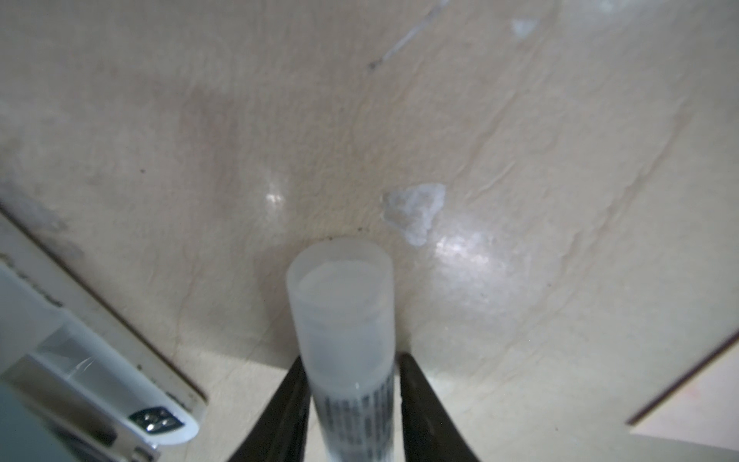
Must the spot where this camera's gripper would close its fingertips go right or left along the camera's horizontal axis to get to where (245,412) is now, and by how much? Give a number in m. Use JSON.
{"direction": "left", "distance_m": 0.045}

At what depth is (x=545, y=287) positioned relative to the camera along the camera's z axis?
78 mm

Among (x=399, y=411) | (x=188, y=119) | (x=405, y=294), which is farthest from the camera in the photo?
(x=399, y=411)

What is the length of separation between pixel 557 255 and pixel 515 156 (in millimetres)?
32

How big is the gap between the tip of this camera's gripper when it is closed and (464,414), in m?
0.053

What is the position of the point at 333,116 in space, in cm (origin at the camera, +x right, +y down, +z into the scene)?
(-0.5, -2.3, 5.9)

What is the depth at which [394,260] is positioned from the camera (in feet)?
0.246

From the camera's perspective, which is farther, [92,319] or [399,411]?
[399,411]

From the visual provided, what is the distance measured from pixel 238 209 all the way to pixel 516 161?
71mm

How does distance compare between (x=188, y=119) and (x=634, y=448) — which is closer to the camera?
(x=188, y=119)

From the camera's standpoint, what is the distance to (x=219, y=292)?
0.267 ft

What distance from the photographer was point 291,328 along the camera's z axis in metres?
0.087

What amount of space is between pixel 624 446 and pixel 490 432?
5.9 cm

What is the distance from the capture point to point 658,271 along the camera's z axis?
7.5cm

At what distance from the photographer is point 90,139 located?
6.3 centimetres

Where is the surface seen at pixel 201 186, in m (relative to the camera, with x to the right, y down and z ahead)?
(-0.039, -0.009, 0.067)

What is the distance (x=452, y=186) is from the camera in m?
0.065

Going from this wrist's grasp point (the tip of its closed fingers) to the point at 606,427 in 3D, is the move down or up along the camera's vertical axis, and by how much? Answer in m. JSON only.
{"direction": "down", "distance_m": 0.028}

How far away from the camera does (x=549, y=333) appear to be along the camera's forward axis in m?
0.086

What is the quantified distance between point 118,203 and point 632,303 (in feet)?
0.499

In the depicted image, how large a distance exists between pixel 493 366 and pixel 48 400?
0.134 m

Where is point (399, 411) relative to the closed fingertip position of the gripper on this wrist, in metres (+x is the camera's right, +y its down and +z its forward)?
(0.019, 0.020, 0.011)

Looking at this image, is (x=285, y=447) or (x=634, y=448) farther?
(x=634, y=448)

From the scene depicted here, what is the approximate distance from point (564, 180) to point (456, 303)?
0.140ft

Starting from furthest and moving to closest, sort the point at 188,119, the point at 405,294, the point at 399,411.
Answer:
the point at 399,411, the point at 405,294, the point at 188,119

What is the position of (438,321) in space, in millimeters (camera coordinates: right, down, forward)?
(27, 30, 85)

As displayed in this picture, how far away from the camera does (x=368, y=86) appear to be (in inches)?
2.22
